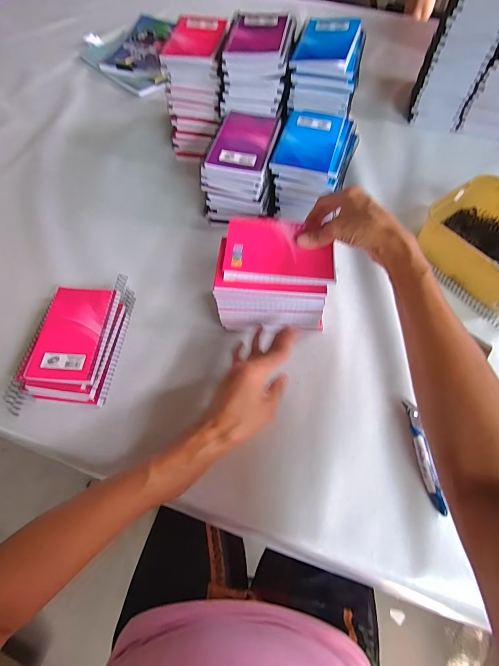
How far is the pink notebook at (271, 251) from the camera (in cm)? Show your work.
Edge pixels: (224, 248), (334, 255)
Physical size ≈ 13.2 cm
Apparent size = √((334 − 224)² + (255 − 248)²) = 110 px
Focal length ≈ 330 px
Depth = focal length × physical size / apparent size = 330 × 13.2 / 110 = 39.6 cm
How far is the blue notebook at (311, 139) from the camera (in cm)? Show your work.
Edge pixels: (271, 171), (353, 123)
Physical size ≈ 13.7 cm
Apparent size = √((353 − 271)² + (171 − 123)²) = 95 px
Depth = focal length × physical size / apparent size = 330 × 13.7 / 95 = 47.6 cm
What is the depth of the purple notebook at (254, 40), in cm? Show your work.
Edge pixels: (225, 42), (290, 42)
Physical size ≈ 9.6 cm
Apparent size = 290 − 225 = 65 px
Depth = focal length × physical size / apparent size = 330 × 9.6 / 65 = 48.7 cm
